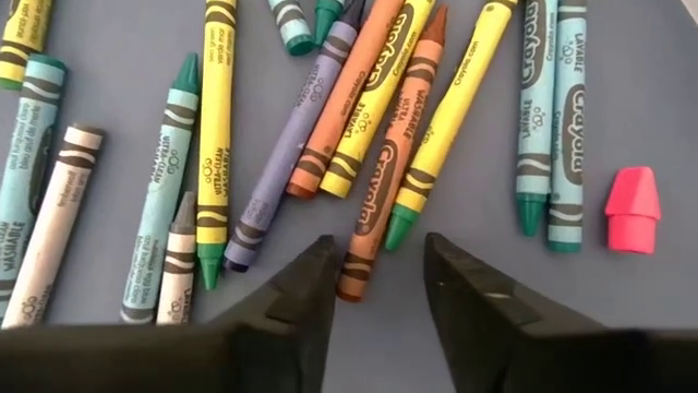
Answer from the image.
Question: Swiping the pale crayon at (79,154) toward the gripper: right or left, from the camera's view?
Answer: right

Question: If the brown crayon at (384,186) were nudged slightly leftward in the image, would it get farther sideways from the pale crayon at (79,154)?
Answer: no

Question: Would nudging the purple crayon at (253,224) rightward in the camera's view give it more room from the brown crayon at (384,186)?
Answer: no

